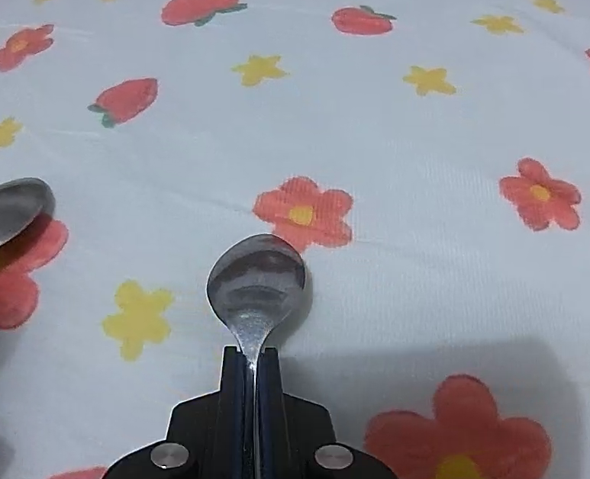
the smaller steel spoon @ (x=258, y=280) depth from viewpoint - 5.5 inches
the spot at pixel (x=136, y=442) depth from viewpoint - 4.7 inches
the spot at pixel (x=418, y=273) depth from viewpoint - 5.8 inches
